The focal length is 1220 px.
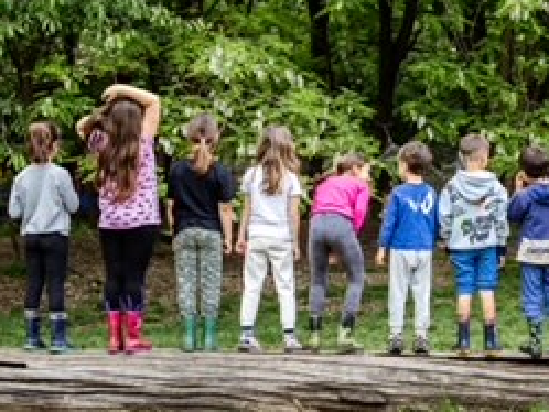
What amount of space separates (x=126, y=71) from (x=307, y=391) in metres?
6.47

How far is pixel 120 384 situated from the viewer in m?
8.29

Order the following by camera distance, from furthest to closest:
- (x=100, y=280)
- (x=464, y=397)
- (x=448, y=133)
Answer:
(x=100, y=280)
(x=448, y=133)
(x=464, y=397)

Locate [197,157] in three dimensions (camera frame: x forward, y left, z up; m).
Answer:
(8.96, 0.55, 0.35)

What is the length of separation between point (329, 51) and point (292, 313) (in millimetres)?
11106

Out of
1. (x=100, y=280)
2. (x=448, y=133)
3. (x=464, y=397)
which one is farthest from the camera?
(x=100, y=280)

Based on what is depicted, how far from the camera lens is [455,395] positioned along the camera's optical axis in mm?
7896

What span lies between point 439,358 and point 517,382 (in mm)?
610

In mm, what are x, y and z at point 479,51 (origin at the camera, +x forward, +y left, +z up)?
(15661, -2664, 2013)

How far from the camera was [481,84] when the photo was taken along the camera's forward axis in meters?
14.8

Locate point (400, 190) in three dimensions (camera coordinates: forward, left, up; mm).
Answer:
(8867, -915, 111)

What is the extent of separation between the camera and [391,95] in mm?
19299

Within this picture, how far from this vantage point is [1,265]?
18972 millimetres

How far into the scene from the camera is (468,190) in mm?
8586

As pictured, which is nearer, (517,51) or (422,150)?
(422,150)

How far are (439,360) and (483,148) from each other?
1.51 metres

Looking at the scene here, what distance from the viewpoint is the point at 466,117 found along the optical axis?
48.4ft

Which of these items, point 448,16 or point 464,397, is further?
point 448,16

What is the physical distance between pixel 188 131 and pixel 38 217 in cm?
129

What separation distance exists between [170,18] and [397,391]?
6527 millimetres

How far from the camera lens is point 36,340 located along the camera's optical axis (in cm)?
949

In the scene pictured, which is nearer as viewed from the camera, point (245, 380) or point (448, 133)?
point (245, 380)

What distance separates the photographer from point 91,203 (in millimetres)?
19073
